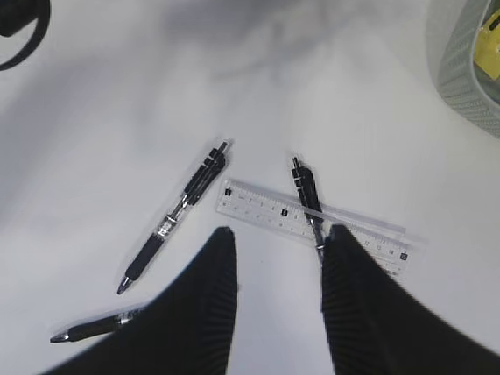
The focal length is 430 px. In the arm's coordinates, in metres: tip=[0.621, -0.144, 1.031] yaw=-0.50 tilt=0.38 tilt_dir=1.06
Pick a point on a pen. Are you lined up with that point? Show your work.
Pen: at (213, 165)
Spot straight below the gripper: (271, 164)
Offset right in the image: about -0.048 m
Offset up in the image: about 0.000 m
Image right, in the arm's axes = (cos(yaw), sin(yaw)) = (cos(-0.50), sin(-0.50)) = (0.878, -0.479)
Image up, in the arm's axes = (-sin(yaw), cos(yaw)) = (0.479, 0.878)
Move = offset right * image right + offset up * image up = -0.048 * (0.878, -0.479) + 0.000 * (0.479, 0.878) = (-0.042, 0.023) m
New position = tip + move = (0.621, -0.144) + (-0.042, 0.023) = (0.579, -0.121) m
Length of the move = sqrt((-0.042)^2 + 0.023^2) = 0.048 m
Lined up (within 0.02 m)? 0.048 >= 0.02, so no
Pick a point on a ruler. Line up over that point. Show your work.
Ruler: at (277, 212)
Spot straight below the gripper: (271, 164)
Offset right in the image: about 0.004 m
Offset up in the image: about -0.040 m
Image right, in the arm's axes = (cos(yaw), sin(yaw)) = (cos(-0.50), sin(-0.50)) = (0.878, -0.479)
Image up, in the arm's axes = (-sin(yaw), cos(yaw)) = (0.479, 0.878)
Move = offset right * image right + offset up * image up = 0.004 * (0.878, -0.479) + (-0.040) * (0.479, 0.878) = (-0.016, -0.037) m
New position = tip + move = (0.621, -0.144) + (-0.016, -0.037) = (0.605, -0.181) m
Length of the move = sqrt((-0.016)^2 + (-0.037)^2) = 0.040 m
Lined up before moving (within 0.02 m)? 0.040 >= 0.02, so no
